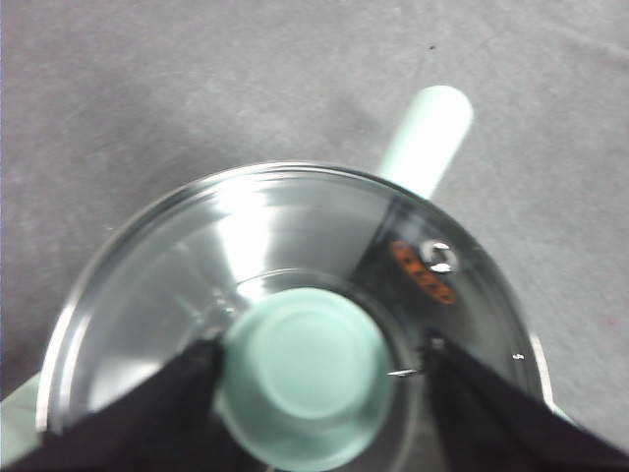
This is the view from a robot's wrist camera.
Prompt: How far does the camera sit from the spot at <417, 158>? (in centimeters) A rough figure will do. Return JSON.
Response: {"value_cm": 21}

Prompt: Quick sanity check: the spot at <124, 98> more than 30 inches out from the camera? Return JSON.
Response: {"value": false}

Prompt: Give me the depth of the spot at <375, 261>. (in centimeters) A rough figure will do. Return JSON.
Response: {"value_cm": 18}

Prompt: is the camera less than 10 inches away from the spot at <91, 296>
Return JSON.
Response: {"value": true}

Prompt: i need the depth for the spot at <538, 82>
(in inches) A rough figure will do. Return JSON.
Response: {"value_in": 15}

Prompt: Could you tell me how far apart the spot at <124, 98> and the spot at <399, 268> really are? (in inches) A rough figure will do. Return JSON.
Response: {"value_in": 11}

